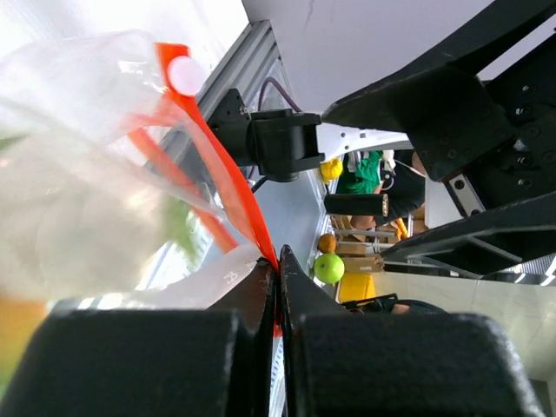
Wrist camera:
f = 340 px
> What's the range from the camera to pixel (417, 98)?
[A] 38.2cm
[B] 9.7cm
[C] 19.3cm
[C] 19.3cm
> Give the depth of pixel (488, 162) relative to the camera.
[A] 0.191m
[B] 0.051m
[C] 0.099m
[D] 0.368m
[A] 0.191m
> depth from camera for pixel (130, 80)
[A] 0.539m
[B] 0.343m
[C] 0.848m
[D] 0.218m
[B] 0.343m
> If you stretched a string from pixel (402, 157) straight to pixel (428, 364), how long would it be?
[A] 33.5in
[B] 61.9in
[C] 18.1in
[B] 61.9in
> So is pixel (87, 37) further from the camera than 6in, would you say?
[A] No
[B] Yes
[B] Yes
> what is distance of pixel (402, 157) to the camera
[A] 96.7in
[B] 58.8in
[B] 58.8in
